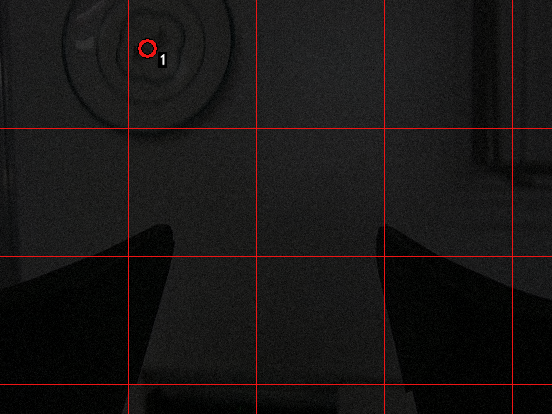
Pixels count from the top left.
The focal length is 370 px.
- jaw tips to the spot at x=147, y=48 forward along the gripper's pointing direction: 27.2 cm
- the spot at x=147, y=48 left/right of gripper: left
